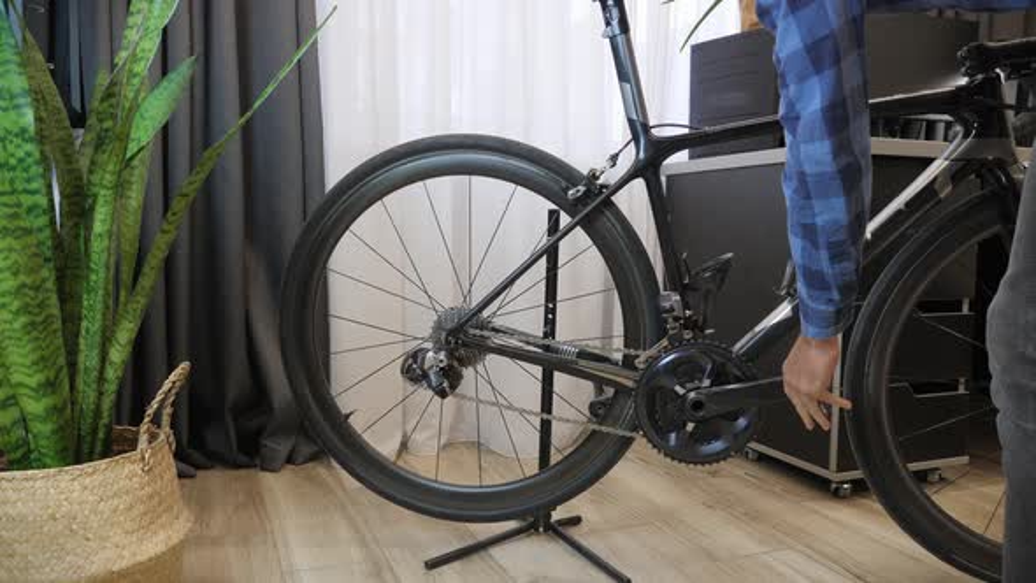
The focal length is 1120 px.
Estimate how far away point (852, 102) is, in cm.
131.5
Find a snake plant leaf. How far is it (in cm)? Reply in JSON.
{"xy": [165, 243], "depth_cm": 167.8}
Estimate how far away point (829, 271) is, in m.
1.366
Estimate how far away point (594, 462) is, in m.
2.021
